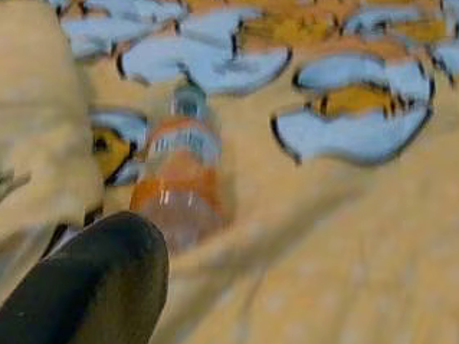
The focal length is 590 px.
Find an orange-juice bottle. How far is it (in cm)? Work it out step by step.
Location: (177, 190)
Edge pixels: (142, 170), (219, 166)
Apparent size = sqrt((219 - 142)^2 + (170 - 166)^2) = 77 px
Real size: about 4.8 cm
Depth = focal length * real size / apparent size = 590 * 4.8 / 77 = 36.8 cm
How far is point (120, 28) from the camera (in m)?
0.68
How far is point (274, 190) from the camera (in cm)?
39.2
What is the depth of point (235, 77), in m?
0.55
